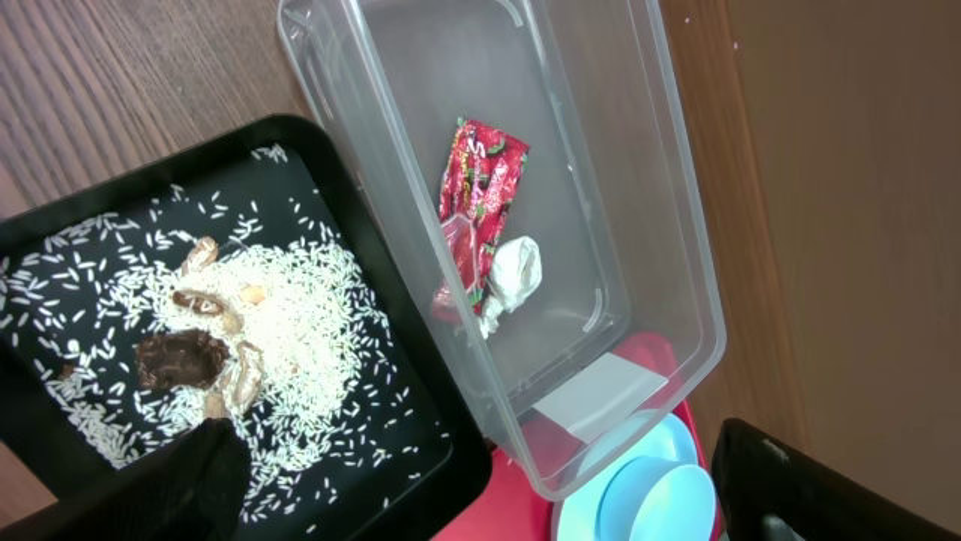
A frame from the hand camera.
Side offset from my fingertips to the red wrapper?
0.005 m to the right
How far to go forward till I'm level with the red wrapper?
Around 0.264 m
